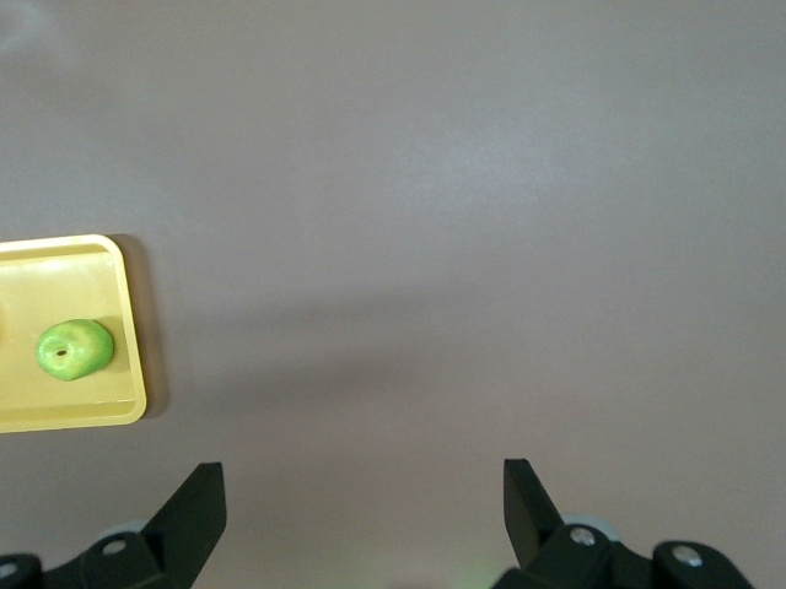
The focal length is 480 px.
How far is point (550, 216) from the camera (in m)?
0.611
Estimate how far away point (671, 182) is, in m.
0.597
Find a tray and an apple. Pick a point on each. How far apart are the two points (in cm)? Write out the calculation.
Tray: at (75, 265), depth ~ 65.0 cm
Apple: at (75, 349), depth ~ 60.0 cm
Gap in the image plane ~ 11.5 cm
Depth gap = 65.0 - 60.0 = 5.0 cm
Total distance = sqrt(gap in the image plane**2 + depth gap**2) = sqrt(11.5**2 + 5.0**2) = 12.5 cm
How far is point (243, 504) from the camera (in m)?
0.695
